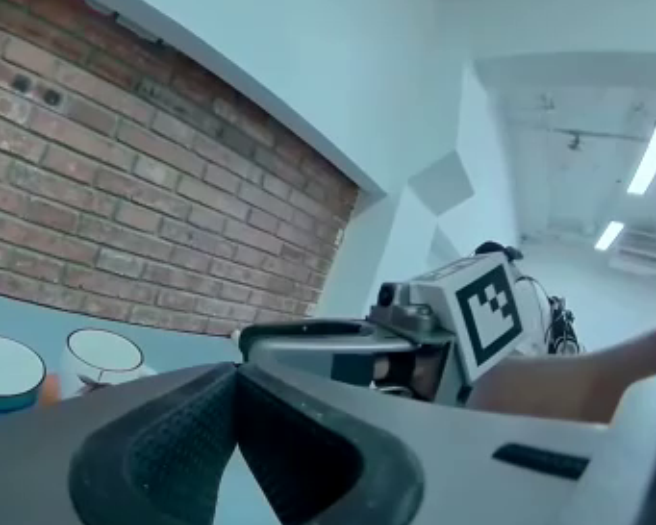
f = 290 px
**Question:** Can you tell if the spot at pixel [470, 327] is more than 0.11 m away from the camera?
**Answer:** Yes.

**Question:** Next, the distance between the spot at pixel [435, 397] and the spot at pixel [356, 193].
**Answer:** The spot at pixel [356, 193] lies at a distance from the spot at pixel [435, 397] of about 1.075 m.

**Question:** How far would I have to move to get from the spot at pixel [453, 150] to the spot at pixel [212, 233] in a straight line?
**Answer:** The Euclidean distance from the spot at pixel [453, 150] to the spot at pixel [212, 233] measures 0.862 m.

